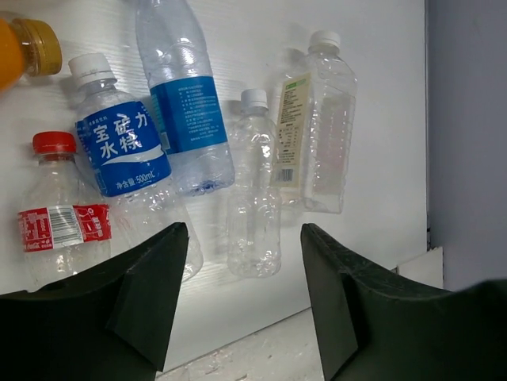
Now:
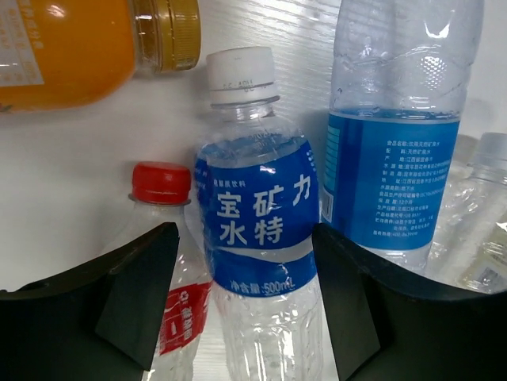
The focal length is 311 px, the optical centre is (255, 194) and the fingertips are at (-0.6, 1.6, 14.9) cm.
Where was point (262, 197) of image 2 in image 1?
[118, 123]
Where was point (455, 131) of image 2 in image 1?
[210, 81]
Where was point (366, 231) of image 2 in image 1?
[187, 141]
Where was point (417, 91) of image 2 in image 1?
[184, 64]
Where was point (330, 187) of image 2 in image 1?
[162, 128]
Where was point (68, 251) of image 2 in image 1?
out of view
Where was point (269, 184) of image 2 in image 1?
[120, 116]
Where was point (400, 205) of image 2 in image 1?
[197, 120]
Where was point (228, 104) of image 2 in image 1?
[87, 83]
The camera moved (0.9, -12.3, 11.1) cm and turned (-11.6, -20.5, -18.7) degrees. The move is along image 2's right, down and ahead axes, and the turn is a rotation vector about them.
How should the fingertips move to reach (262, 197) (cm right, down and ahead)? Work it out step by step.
Match in image 1: (118, 123)
Lens distortion: small
Corrected for the turn = (118, 123) rotated by (11.6, 20.5, 18.7) degrees = (270, 38)
Parallax in y = 38 − 197 = -159 px
Pixels from centre = 38 − 194 = -156 px
Depth = (focal length × move down − pixels from centre × move ahead) / parallax = (311 × (-12.3) − (-156) × 11.1) / (-159) = (-3825.3 − (-1731.6)) / (-159) = -2093.7 / (-159) = 13.2 cm
Right of the camera = (x − centre x) × depth / focal length = (262 − 255) × 13.2 / 311 = 0.3 cm
Down from the camera = (y − centre y) × depth / focal length = (197 − 194) × 13.2 / 311 = 0.1 cm
From the fingertips = (right, down, depth) − fingertips = (0.3, 0.1, 13.2) − (-0.6, 1.6, 14.9) = (0.9, -1.5, -1.7) cm
Between the fingers? no
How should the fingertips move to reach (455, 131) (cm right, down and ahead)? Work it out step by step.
Match in image 1: (210, 81)
Lens distortion: small
Corrected for the turn = (210, 81) rotated by (11.6, 20.5, 18.7) degrees = (379, 7)
Parallax in y = 7 − 131 = -124 px
Pixels from centre = 7 − 194 = -187 px
Depth = (focal length × move down − pixels from centre × move ahead) / parallax = (311 × (-12.3) − (-187) × 11.1) / (-124) = (-3825.3 − (-2075.7)) / (-124) = -1749.6 / (-124) = 14.1 cm
Right of the camera = (x − centre x) × depth / focal length = (455 − 255) × 14.1 / 311 = 9.1 cm
Down from the camera = (y − centre y) × depth / focal length = (131 − 194) × 14.1 / 311 = -2.9 cm
From the fingertips = (right, down, depth) − fingertips = (9.1, -2.9, 14.1) − (-0.6, 1.6, 14.9) = (9.7, -4.5, -0.8) cm
Between the fingers? no
